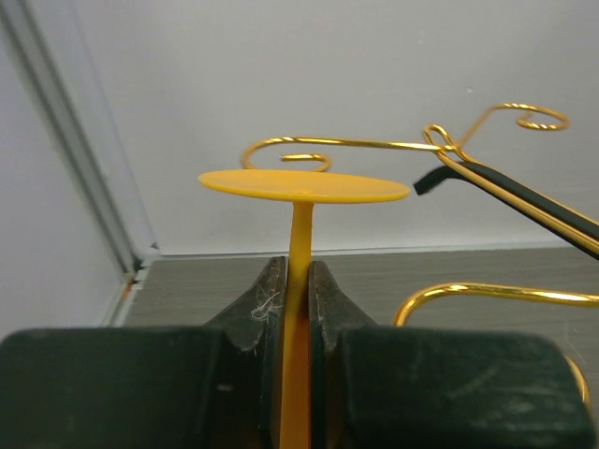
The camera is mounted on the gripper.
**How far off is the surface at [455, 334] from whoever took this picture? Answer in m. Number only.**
0.034

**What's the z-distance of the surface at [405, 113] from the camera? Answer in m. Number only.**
0.450

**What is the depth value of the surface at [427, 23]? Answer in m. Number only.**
0.389

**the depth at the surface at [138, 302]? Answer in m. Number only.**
0.501

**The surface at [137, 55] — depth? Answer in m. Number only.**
0.406

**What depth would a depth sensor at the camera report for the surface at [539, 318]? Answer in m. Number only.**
0.452

